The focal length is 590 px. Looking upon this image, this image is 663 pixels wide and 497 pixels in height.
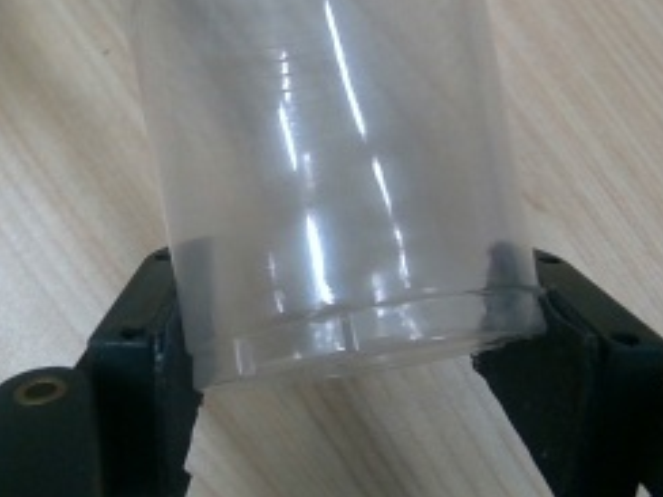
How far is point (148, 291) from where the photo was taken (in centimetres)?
8.4

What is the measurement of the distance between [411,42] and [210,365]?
5.2 centimetres

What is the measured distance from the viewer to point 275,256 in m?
0.077

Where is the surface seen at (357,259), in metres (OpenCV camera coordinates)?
(0.003, 0.001, 0.076)

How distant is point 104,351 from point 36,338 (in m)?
0.080

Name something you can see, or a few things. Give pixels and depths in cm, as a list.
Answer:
- cup [327,164]: 7.8 cm

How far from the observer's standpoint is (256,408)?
144 mm

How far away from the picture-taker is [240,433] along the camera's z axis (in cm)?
14.3

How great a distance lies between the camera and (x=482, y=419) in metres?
0.155

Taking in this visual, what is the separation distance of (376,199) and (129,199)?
0.291ft

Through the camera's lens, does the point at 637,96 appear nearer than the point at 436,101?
No

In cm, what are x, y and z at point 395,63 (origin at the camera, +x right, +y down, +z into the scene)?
(0.8, -2.5, 8.0)

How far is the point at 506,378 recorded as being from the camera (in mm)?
98

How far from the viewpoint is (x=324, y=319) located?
75mm

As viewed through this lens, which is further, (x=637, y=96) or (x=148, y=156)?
(x=637, y=96)

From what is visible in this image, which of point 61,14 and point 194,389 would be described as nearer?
point 194,389

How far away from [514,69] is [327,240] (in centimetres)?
11.9

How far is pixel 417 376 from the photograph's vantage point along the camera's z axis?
15.3 centimetres
